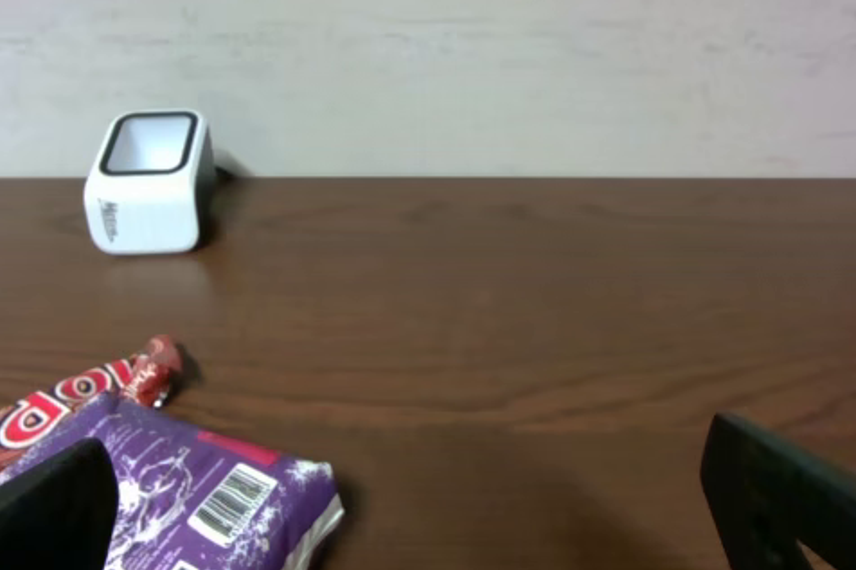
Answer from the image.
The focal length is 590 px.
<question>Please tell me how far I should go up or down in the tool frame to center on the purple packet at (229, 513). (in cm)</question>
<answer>down: 9 centimetres</answer>
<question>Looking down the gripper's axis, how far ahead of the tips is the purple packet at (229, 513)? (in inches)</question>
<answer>3 inches</answer>
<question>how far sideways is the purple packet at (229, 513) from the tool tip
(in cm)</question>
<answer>left: 6 centimetres</answer>
